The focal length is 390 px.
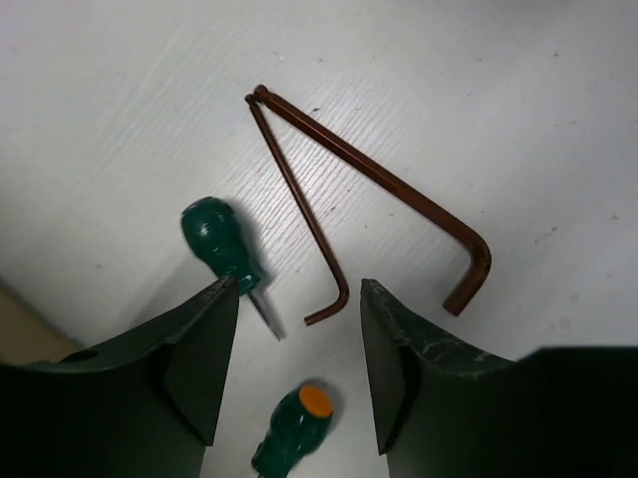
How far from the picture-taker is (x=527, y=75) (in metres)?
0.222

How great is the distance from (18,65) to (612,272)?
401 mm

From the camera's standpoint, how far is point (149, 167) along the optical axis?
256 millimetres

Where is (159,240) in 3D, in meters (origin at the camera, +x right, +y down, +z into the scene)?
(-0.100, -0.002, 0.258)

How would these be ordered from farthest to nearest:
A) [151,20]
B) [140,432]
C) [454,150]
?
1. [151,20]
2. [454,150]
3. [140,432]

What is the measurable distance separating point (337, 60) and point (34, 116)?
21.0 centimetres

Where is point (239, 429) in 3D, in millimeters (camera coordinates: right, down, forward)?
(-47, 124, 258)

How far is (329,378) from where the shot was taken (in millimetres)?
247

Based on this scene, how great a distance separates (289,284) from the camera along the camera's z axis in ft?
0.813

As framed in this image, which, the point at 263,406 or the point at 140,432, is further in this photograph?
the point at 263,406

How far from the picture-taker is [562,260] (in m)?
0.225

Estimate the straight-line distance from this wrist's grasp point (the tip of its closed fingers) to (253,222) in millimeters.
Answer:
108

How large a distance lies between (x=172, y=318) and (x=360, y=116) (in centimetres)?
17.9

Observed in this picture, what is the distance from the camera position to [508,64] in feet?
0.732

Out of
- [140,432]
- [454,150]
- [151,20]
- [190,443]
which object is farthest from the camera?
[151,20]

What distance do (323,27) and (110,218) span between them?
18.5 centimetres

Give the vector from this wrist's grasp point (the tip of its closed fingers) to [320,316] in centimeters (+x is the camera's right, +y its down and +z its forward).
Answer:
(1.1, 2.9, 9.4)

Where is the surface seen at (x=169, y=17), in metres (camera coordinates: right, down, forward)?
(-0.091, -0.145, 0.249)

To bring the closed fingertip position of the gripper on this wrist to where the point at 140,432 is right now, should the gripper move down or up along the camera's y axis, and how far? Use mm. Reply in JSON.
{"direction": "down", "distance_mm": 17}

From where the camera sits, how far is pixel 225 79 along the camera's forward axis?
246 millimetres

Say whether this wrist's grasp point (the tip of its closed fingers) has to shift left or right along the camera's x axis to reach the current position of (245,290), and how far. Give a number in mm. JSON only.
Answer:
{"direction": "left", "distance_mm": 33}

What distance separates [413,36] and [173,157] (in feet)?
0.543

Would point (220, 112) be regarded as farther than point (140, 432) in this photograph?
Yes

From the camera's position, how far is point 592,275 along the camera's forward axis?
223 millimetres

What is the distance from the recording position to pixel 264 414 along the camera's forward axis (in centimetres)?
25.5

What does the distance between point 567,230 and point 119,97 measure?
291mm

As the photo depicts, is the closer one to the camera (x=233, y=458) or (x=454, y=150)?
(x=454, y=150)
